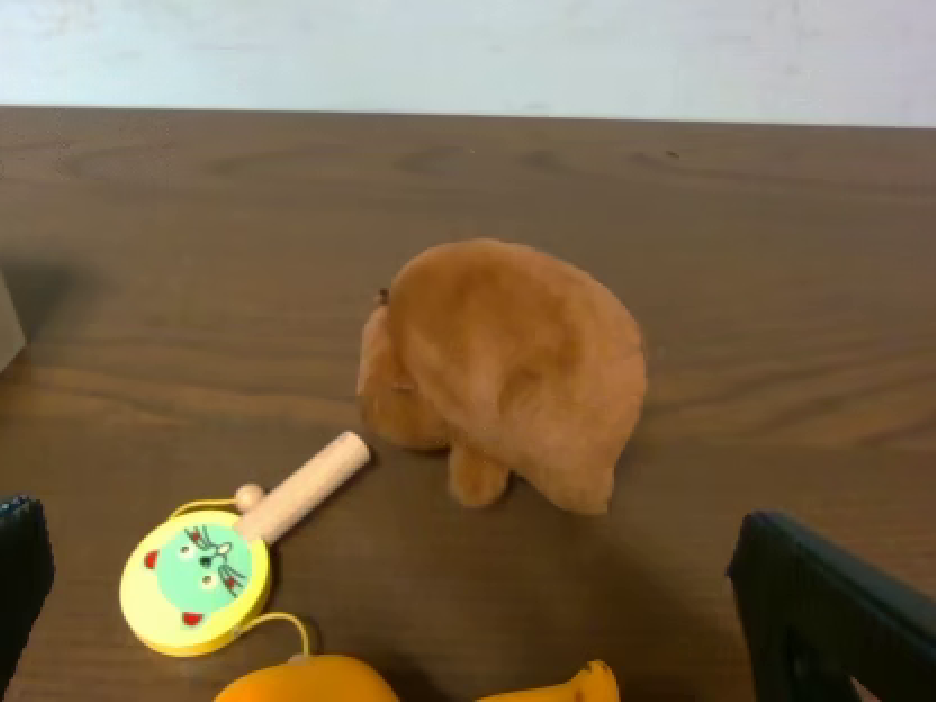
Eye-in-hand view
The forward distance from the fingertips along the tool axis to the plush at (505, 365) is 14.2 cm.
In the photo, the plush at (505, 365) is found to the right of the gripper.
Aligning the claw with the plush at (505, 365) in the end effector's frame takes 3.9 cm to the right and 5.3 cm down.
